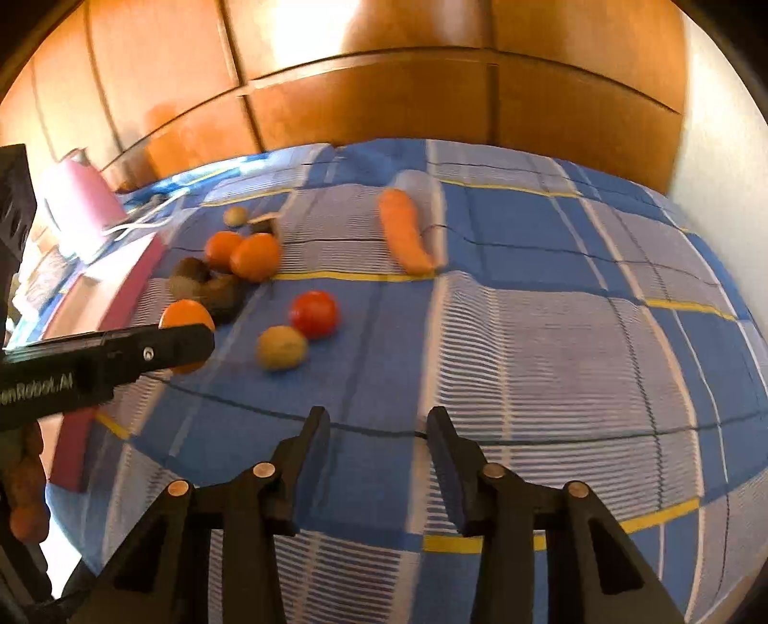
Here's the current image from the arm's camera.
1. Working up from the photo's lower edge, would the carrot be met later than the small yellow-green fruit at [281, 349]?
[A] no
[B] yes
[B]
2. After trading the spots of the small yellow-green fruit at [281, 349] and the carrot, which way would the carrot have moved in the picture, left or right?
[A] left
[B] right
[A]
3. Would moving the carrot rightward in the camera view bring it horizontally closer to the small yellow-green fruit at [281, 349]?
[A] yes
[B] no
[B]
